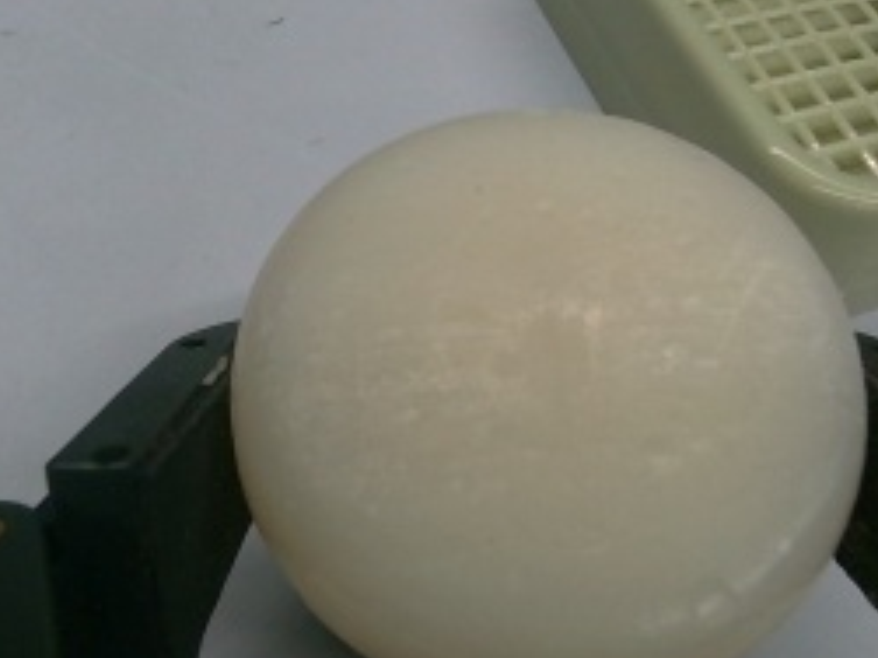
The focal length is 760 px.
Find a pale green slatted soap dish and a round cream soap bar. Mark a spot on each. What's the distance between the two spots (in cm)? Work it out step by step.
Pale green slatted soap dish: at (862, 43), depth ≈ 16.2 cm
Round cream soap bar: at (547, 407), depth ≈ 6.7 cm
Difference in the image plane ≈ 10.5 cm
Depth difference = 16.2 - 6.7 = 9.5 cm
Straight-line distance = sqrt(difference in the image plane^2 + depth difference^2) = sqrt(10.5^2 + 9.5^2) = 14.2 cm
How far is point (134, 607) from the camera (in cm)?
6.6
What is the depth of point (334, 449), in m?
0.068
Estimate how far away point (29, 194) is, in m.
0.152
